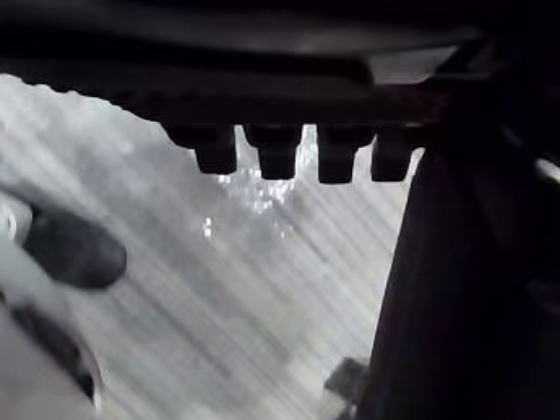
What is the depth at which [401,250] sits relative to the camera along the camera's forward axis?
0.07 metres

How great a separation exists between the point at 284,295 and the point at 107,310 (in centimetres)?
21.3

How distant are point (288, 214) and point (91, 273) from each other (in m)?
0.24

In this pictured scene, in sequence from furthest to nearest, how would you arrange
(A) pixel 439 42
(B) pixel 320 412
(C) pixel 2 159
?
(B) pixel 320 412
(C) pixel 2 159
(A) pixel 439 42

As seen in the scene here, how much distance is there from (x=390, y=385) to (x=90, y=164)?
21.41 inches

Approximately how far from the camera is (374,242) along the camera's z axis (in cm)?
68.1

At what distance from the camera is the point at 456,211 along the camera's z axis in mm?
56

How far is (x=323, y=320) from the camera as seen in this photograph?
65.5 cm

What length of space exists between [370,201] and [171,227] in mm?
276

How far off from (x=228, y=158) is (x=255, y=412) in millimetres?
569

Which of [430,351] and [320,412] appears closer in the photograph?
[430,351]

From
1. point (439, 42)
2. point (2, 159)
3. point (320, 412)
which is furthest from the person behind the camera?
point (320, 412)

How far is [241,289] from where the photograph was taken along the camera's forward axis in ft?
2.02

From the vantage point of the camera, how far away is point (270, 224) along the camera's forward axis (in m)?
0.63

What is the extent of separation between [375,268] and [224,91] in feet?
2.10

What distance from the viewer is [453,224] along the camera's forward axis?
0.06 meters

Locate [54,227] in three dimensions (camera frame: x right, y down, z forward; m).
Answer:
(-0.241, 0.020, 0.542)

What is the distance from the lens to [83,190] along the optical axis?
55.3 centimetres

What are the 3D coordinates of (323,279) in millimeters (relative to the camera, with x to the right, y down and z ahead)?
(60, 95, 654)

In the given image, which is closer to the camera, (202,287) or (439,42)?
(439,42)

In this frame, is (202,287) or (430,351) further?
(202,287)

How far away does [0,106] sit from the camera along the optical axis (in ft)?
1.74

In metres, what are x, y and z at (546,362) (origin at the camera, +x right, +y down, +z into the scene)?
(0.028, 0.016, 0.049)
